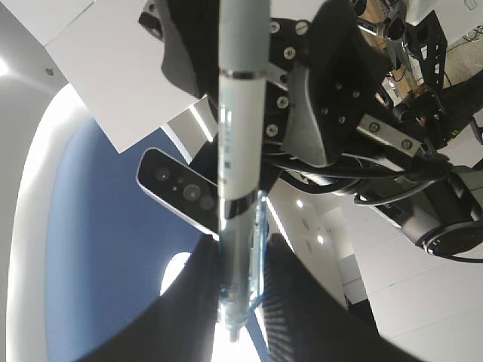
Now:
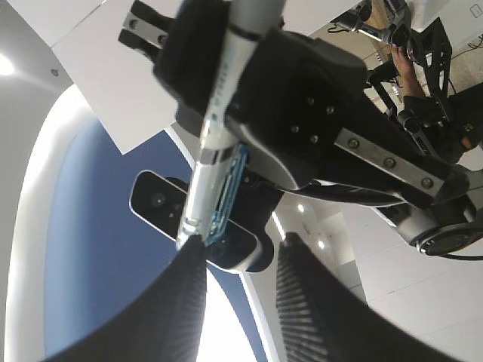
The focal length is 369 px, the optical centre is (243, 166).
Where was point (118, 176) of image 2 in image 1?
[115, 175]
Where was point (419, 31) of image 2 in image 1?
[414, 24]
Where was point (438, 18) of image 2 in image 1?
[432, 11]
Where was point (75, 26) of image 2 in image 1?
[69, 25]
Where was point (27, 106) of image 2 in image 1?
[23, 107]
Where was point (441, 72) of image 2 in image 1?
[437, 65]
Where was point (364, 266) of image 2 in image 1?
[363, 260]
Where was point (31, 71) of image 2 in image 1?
[26, 71]
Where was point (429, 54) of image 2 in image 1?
[425, 47]
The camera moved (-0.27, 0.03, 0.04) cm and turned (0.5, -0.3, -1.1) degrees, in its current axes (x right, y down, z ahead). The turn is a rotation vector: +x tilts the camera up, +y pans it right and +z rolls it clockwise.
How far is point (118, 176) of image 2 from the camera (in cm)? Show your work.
Match in image 1: (115, 175)
Lens distortion: small
Without the rotation = (115, 175) rotated by (-0.5, 0.3, 1.1) degrees = (117, 176)
Parallax in x = 117 - 118 = -1 px, too small to triangulate
Estimated depth ~ 237.6 cm
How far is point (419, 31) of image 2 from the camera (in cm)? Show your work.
Match in image 1: (414, 24)
Lens distortion: small
Without the rotation = (414, 24) rotated by (-0.5, 0.3, 1.1) degrees = (418, 31)
Parallax in x = 418 - 419 = -1 px, too small to triangulate
Estimated depth ~ 149.7 cm
